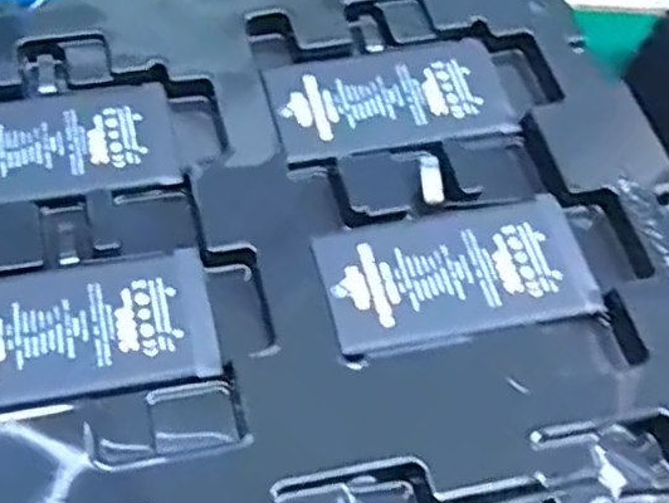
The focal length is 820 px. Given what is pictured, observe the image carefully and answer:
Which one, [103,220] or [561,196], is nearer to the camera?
[103,220]

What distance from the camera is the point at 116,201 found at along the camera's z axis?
26.7cm

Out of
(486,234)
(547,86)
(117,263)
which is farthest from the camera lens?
(547,86)

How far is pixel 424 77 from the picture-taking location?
314 mm

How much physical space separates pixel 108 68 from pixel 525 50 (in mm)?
157

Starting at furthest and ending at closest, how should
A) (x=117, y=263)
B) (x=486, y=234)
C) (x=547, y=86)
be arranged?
(x=547, y=86) → (x=486, y=234) → (x=117, y=263)

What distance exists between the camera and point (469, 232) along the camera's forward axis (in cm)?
28.1

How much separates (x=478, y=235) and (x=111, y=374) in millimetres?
129

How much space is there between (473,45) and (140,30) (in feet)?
0.416

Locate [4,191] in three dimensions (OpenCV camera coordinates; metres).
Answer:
(-0.110, -0.020, 0.262)

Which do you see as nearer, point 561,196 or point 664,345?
point 664,345

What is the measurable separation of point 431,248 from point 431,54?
0.086 metres

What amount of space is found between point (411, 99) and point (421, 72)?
0.014 meters

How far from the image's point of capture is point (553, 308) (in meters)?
0.269

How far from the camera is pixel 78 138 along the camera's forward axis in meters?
0.276

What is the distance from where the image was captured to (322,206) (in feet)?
0.910

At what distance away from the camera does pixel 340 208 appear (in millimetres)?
278

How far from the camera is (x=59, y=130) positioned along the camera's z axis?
27.7cm

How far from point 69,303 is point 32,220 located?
0.034m

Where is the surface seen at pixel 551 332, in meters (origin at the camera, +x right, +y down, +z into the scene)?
(0.066, 0.025, 0.264)

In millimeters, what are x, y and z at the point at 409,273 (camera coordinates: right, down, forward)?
(24, 7, 269)

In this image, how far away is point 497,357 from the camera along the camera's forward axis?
258mm
